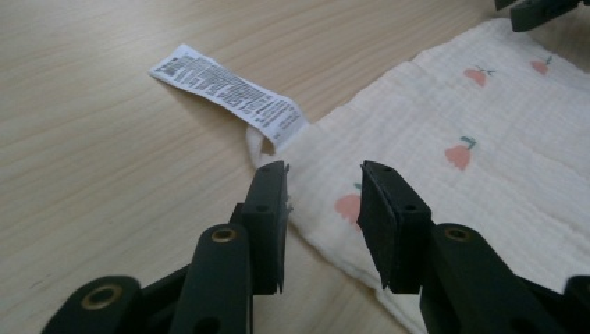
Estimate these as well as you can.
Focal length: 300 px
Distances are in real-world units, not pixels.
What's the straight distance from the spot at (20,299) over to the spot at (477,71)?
about 28.7 cm
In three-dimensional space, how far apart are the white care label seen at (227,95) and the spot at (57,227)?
about 9.7 cm
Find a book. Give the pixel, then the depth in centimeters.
There isn't a book in this view.
